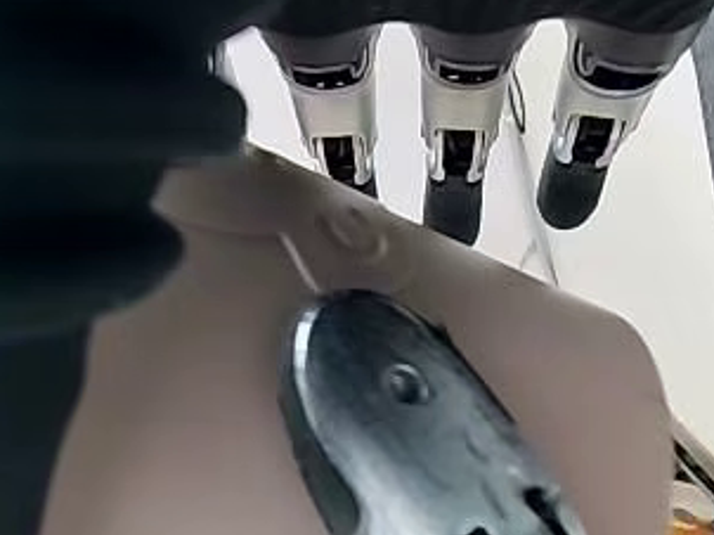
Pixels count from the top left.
line length the spot at pixel <256, 218> to the spot at pixel <251, 455> (m): 0.033
the spot at pixel <592, 526> depth from viewpoint (m): 0.105
depth separation the spot at pixel <247, 434> to the spot at pixel <592, 88> (m): 0.027
the spot at pixel <107, 233> camera distance (m): 0.057
distance camera to the spot at pixel <251, 455> (m): 0.097
